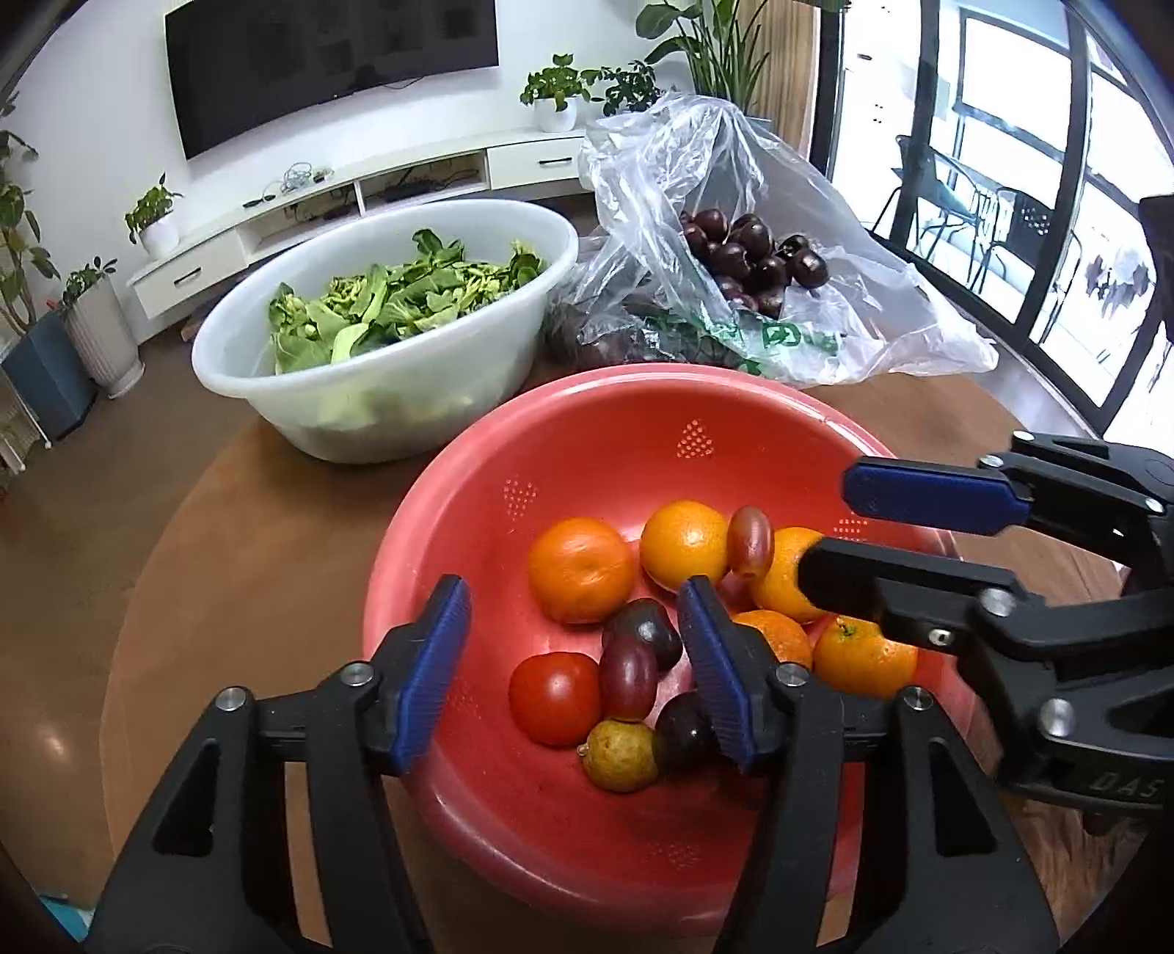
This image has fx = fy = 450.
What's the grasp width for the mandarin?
About 3.9 centimetres
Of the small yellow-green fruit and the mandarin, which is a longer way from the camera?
The mandarin
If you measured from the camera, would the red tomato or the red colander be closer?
The red tomato
